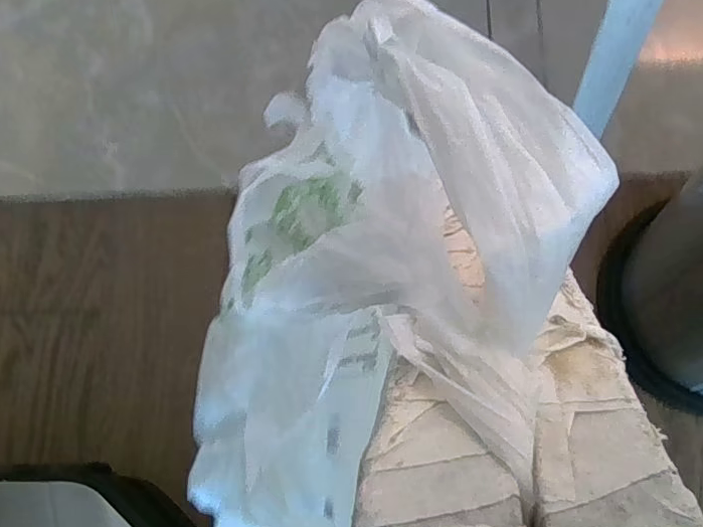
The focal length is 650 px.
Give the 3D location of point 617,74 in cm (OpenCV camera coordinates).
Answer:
(22.5, -16.1, 52.9)

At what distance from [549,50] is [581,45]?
172 mm

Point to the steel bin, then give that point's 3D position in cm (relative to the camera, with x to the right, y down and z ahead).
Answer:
[691, 300], at (25.9, 2.8, 46.9)

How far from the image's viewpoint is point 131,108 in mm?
786

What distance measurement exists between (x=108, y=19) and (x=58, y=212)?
25.3cm

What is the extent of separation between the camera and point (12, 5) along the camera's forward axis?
0.853 meters

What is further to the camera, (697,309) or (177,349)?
(177,349)

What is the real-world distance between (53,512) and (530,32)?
2.173ft

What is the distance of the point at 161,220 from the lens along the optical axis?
737 mm

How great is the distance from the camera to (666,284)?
50.6 cm

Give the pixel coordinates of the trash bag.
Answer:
(390, 228)

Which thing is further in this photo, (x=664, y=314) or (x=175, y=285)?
(x=175, y=285)

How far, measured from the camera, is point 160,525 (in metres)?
0.424

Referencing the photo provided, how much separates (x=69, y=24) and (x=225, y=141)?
0.263 m

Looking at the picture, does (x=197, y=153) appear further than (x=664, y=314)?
Yes

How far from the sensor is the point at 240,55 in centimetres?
78.8

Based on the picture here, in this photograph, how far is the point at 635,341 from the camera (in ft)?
1.994

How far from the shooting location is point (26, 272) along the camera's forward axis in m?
0.742

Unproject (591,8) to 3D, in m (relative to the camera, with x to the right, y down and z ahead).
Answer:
(0.190, -0.203, 0.494)
